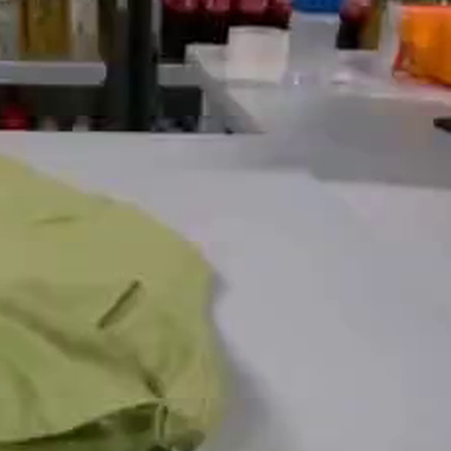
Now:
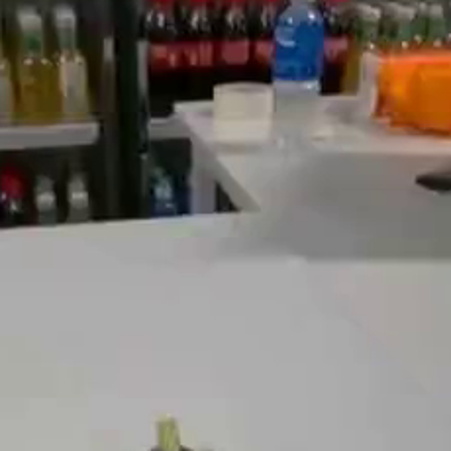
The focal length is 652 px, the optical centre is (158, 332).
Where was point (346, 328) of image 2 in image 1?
[355, 241]
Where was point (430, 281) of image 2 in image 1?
[447, 208]
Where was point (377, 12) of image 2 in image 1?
out of view
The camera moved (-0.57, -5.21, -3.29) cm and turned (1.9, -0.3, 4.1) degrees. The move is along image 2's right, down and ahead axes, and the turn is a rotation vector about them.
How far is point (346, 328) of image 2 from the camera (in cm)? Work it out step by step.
Same point in image 1: (355, 241)
Lens distortion: small
Without the rotation = (355, 241) rotated by (-1.9, 0.3, -4.1) degrees = (352, 249)
Disparity in y = 249 - 328 = -79 px
Pixels from centre = 249 - 332 = -83 px
Depth = (focal length × move down - pixels from centre × move ahead) / disparity = (652 × (-5.21) - (-83) × (-3.29)) / (-79) = (-3396.92 - 273.07) / (-79) = -3669.99 / (-79) = 46.5 cm
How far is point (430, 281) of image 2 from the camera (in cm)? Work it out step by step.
Same point in image 1: (447, 208)
Lens distortion: small
Without the rotation = (447, 208) rotated by (-1.9, 0.3, -4.1) degrees = (440, 210)
Disparity in y = 210 - 281 = -71 px
Pixels from centre = 210 - 332 = -122 px
Depth = (focal length × move down - pixels from centre × move ahead) / disparity = (652 × (-5.21) - (-122) × (-3.29)) / (-71) = (-3396.92 - 401.38) / (-71) = -3798.3 / (-71) = 53.5 cm
